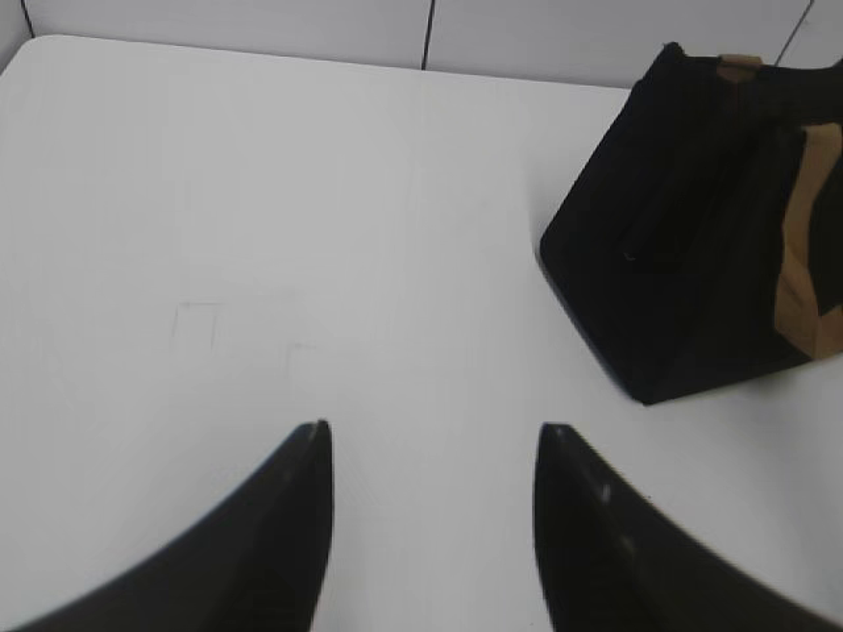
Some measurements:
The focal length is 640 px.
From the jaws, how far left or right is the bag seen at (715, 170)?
Right 142 mm.
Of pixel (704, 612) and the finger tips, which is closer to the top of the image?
The finger tips.
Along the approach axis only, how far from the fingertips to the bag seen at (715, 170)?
Around 229 mm.
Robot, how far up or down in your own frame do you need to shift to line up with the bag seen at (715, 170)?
Up 18 mm.
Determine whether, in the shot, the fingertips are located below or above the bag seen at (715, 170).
Below.
